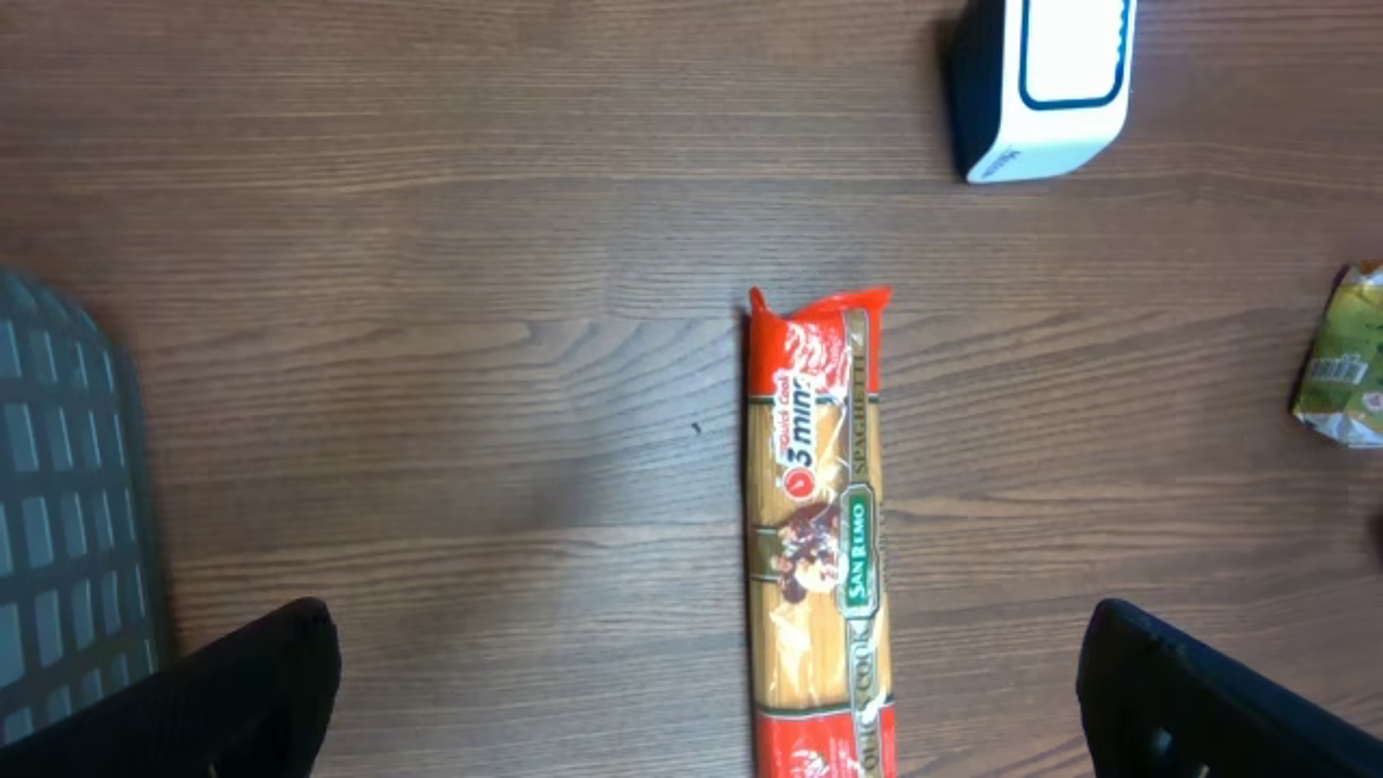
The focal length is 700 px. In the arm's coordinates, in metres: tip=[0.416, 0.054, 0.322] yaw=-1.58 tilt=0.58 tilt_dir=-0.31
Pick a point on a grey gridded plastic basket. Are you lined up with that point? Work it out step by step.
Grey gridded plastic basket: at (83, 612)
Where the gripper would land: (585, 499)
Gap right in the picture ≈ -0.206 m
Gap up in the picture ≈ -0.041 m
Picture right, in the arm's axes = (cos(yaw), sin(yaw)) = (cos(-1.58), sin(-1.58)) = (-0.009, -1.000)
Picture up, in the arm's axes = (-sin(yaw), cos(yaw)) = (1.000, -0.009)
Move = gap right × picture right + gap up × picture up = -0.206 × (-0.009, -1.000) + (-0.041) × (1.000, -0.009) = (-0.039, 0.206) m
Goal = tip + move = (0.416, 0.054) + (-0.039, 0.206) = (0.377, 0.260) m
Distance to move = √((-0.039)² + 0.206²) = 0.210 m
Lined up (within 0.02 m)? 0.210 ≥ 0.02, so no
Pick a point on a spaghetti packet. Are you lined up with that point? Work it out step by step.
Spaghetti packet: at (813, 478)
Where the gripper would land: (585, 499)
Gap right in the picture ≈ 0.130 m
Gap up in the picture ≈ 0.013 m
Picture right, in the arm's axes = (cos(yaw), sin(yaw)) = (cos(-1.58), sin(-1.58)) = (-0.009, -1.000)
Picture up, in the arm's axes = (-sin(yaw), cos(yaw)) = (1.000, -0.009)
Move = gap right × picture right + gap up × picture up = 0.130 × (-0.009, -1.000) + 0.013 × (1.000, -0.009) = (0.012, -0.130) m
Goal = tip + move = (0.416, 0.054) + (0.012, -0.130) = (0.428, -0.076) m
Distance to move = √(0.012² + (-0.130)²) = 0.131 m
Lined up (within 0.02 m)? 0.131 ≥ 0.02, so no
